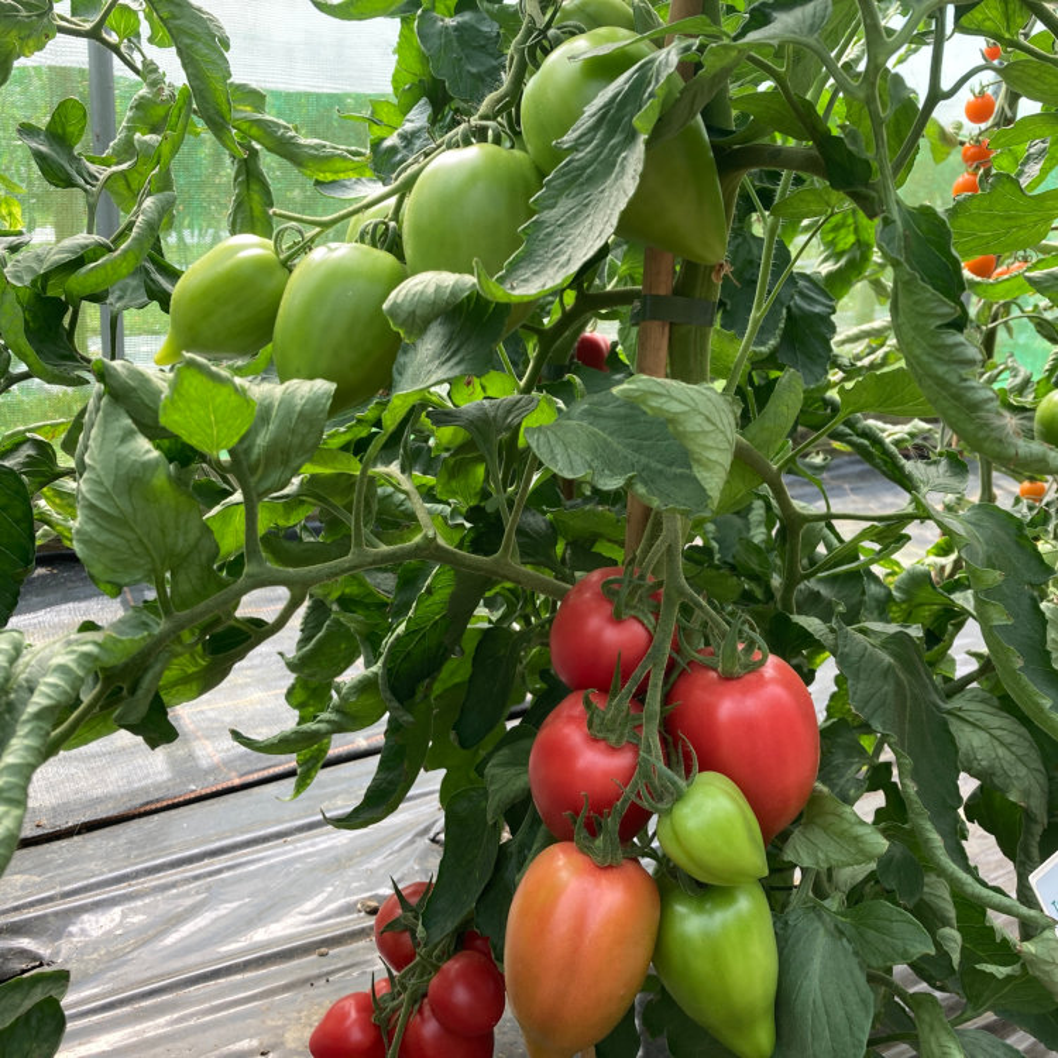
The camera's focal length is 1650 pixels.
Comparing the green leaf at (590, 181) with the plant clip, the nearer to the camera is the green leaf.
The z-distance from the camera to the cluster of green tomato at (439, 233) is 64.7 cm.
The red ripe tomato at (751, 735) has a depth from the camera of 67.9 cm.
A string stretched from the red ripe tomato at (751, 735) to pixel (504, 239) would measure 22.6 cm.
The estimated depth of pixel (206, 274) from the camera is 67.7 cm.
